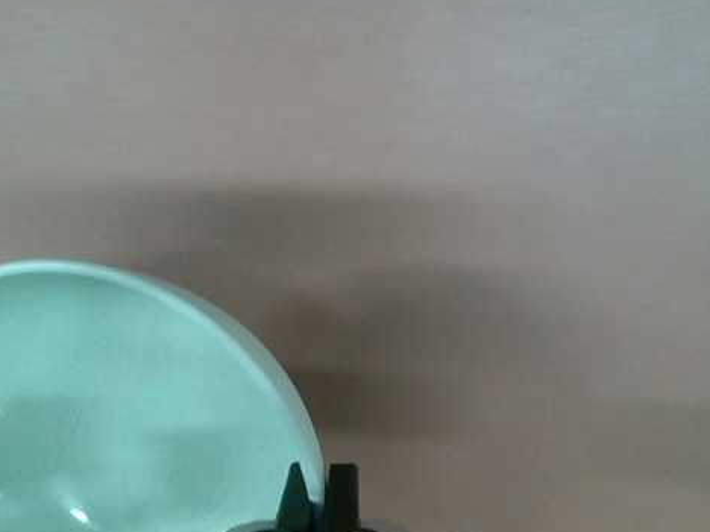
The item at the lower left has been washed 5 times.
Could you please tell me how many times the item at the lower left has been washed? It has been washed 5 times.
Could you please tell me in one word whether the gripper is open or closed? Closed
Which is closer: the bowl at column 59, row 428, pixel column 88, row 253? bowl at column 59, row 428
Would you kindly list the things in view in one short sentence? A mint-green bowl, dark gripper fingertips and a plain brownish-grey surface are in view.
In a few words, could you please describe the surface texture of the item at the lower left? Smooth and slightly glossy
